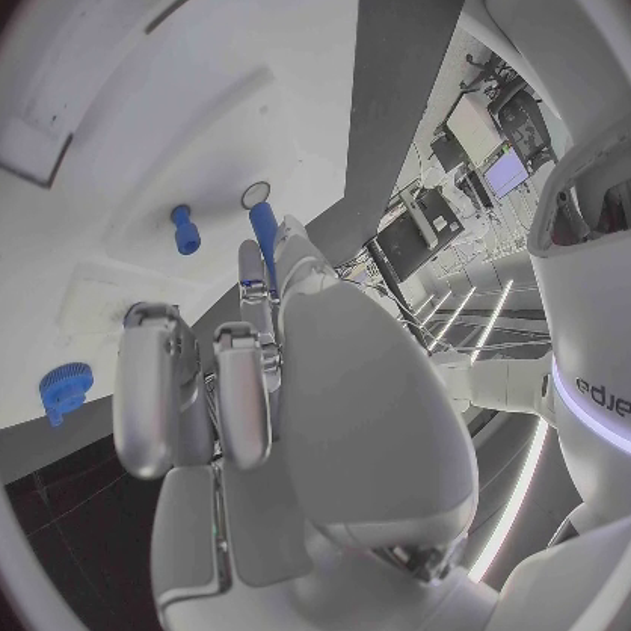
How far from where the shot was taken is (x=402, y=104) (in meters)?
0.136

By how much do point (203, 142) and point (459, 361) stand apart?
0.520 metres

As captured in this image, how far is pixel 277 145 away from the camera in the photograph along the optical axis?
0.346 ft

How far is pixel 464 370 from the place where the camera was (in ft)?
1.232

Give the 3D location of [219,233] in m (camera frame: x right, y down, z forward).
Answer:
(-0.072, -0.049, 0.139)

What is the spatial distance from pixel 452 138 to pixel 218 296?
106.22 inches

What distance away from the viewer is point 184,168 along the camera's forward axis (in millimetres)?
78

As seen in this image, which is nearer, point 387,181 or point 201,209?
point 201,209

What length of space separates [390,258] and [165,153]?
1.334 metres

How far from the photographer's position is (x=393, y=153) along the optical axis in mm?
205

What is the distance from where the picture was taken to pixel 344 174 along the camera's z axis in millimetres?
190

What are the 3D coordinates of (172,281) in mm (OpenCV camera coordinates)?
(-116, -22, 142)

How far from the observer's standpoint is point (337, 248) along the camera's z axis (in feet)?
1.359

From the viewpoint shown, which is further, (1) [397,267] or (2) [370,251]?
(1) [397,267]

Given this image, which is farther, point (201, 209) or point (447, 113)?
point (447, 113)

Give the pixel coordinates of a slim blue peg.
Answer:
(261, 239)

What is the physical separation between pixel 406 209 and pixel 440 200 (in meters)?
0.279

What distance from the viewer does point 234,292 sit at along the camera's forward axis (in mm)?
263
